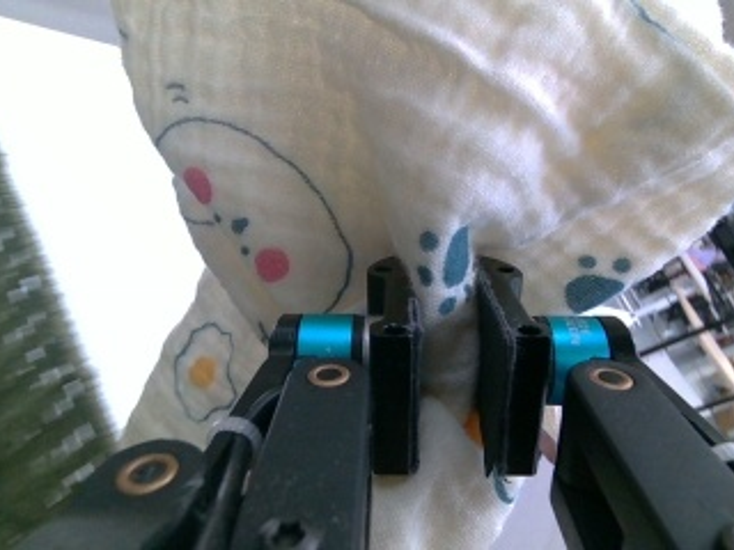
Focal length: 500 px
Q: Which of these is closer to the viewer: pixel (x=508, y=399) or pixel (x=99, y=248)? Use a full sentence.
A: Between pixel (x=99, y=248) and pixel (x=508, y=399), the nearer to the camera turns out to be pixel (x=508, y=399).
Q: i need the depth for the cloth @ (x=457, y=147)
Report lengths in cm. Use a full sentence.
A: The cloth @ (x=457, y=147) has a depth from the camera of 9.2 cm.
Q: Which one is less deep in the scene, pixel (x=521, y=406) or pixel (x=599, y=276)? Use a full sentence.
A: Measured from the camera, the closer of pixel (x=521, y=406) and pixel (x=599, y=276) is pixel (x=521, y=406).
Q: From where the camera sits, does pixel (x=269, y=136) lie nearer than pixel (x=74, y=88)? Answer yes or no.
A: yes
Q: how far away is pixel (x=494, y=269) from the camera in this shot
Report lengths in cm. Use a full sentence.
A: Pixel (x=494, y=269) sits 9.8 cm from the camera.
